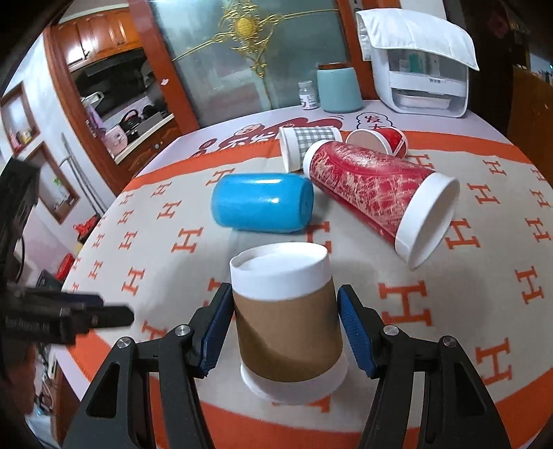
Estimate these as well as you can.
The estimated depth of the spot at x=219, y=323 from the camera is 3.4 inches.
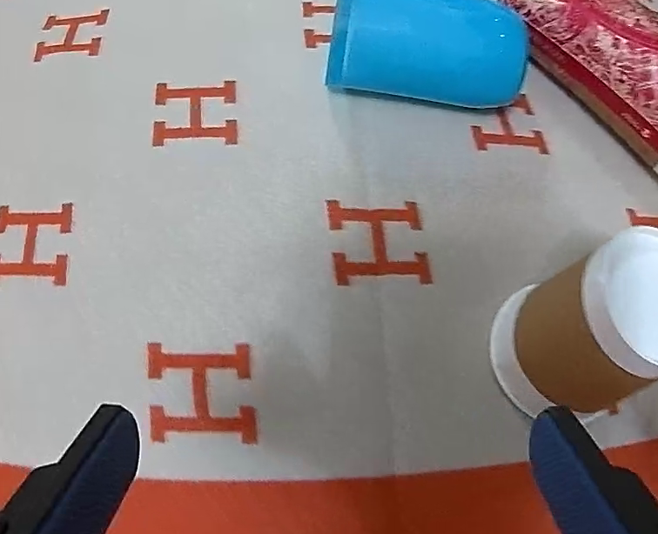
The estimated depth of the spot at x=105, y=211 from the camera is 10.4 inches.
